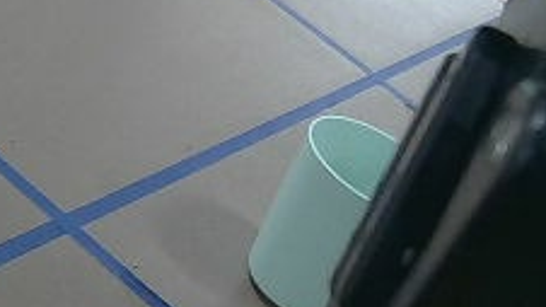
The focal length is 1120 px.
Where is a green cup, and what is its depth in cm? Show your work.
Pixel: (324, 192)
Opposite edges: (275, 304), (358, 122)
Size in pixels = √((358 - 275)² + (304 - 122)²) = 200 px
True size ≈ 10.1 cm
Distance = focal length × true size / size in pixels = 1120 × 10.1 / 200 = 56.6 cm
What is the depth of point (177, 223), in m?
0.583
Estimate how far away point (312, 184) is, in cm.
52.6
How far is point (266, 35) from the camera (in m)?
0.819
